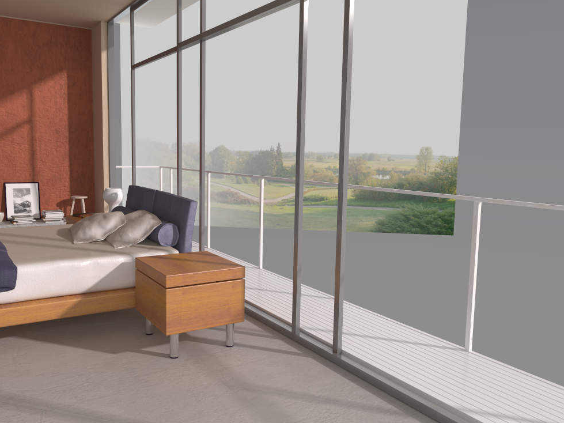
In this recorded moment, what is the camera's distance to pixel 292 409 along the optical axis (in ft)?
8.82

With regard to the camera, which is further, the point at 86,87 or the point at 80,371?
the point at 86,87

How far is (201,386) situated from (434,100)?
22317 millimetres

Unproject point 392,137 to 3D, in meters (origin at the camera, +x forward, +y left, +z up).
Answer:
(23.52, -5.06, 3.41)

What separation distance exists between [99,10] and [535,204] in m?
6.05

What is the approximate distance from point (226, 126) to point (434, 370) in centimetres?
2216

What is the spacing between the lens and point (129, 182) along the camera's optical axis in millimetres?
25186

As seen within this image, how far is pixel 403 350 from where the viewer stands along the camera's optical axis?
3.33 meters

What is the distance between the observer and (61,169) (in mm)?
7790

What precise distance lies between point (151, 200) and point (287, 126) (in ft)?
64.4

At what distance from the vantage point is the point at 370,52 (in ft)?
76.1

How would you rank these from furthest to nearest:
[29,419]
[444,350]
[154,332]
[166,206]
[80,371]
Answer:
[166,206]
[154,332]
[444,350]
[80,371]
[29,419]

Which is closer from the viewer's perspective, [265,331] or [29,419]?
[29,419]

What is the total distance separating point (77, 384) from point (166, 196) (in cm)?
197

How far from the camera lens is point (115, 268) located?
3.71m

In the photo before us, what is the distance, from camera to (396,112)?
23.4 meters

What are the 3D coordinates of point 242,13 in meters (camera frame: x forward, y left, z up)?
(23.66, 1.82, 9.17)

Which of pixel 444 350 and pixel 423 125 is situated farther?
pixel 423 125

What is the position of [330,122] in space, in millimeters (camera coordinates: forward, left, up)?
(23754, -2276, 4139)

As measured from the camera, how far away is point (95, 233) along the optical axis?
427 cm

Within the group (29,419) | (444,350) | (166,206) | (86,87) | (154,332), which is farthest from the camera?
(86,87)

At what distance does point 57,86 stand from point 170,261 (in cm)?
530

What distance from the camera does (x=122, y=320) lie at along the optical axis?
159 inches
